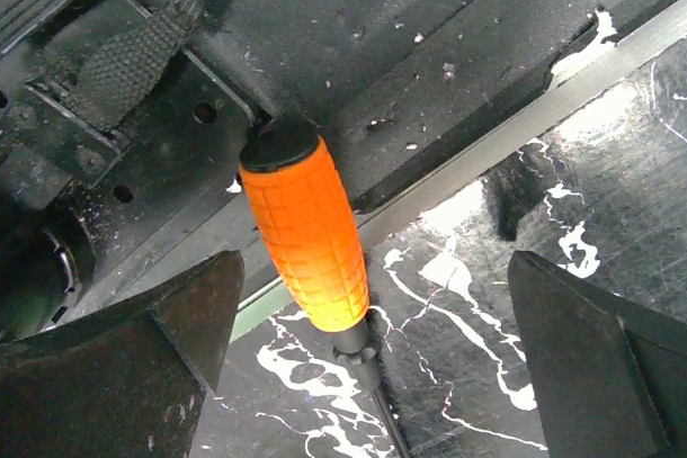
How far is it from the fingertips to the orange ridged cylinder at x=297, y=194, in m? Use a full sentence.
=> The separation between the fingertips and the orange ridged cylinder measures 0.037 m.
